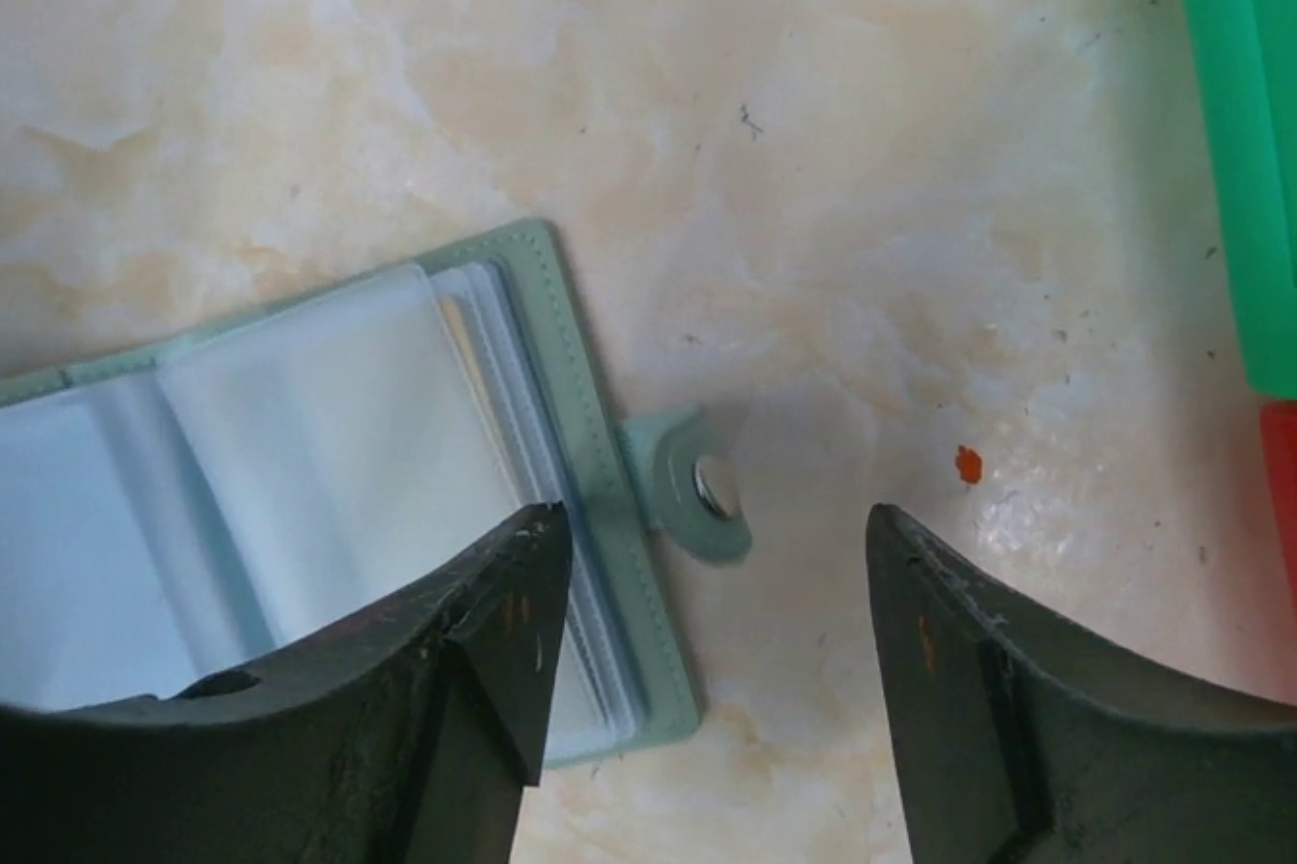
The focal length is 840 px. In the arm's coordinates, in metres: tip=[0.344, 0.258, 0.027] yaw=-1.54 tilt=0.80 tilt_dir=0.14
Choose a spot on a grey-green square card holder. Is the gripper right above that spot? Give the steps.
Grey-green square card holder: at (184, 491)
Going straight down, the gripper lands at: (720, 509)
Error right in the picture ≈ -0.102 m
Error up in the picture ≈ 0.003 m
Picture right, in the arm's axes = (cos(yaw), sin(yaw)) = (cos(-1.54), sin(-1.54)) = (0.031, -1.000)
Picture up, in the arm's axes = (-sin(yaw), cos(yaw)) = (1.000, 0.031)
Move = error right × picture right + error up × picture up = -0.102 × (0.031, -1.000) + 0.003 × (1.000, 0.031) = (0.000, 0.102) m
Target = tip + move = (0.344, 0.258) + (0.000, 0.102) = (0.344, 0.360) m
Distance to move = √(0.000² + 0.102²) = 0.102 m
Lined up (within 0.02 m)? 0.102 ≥ 0.02, so no
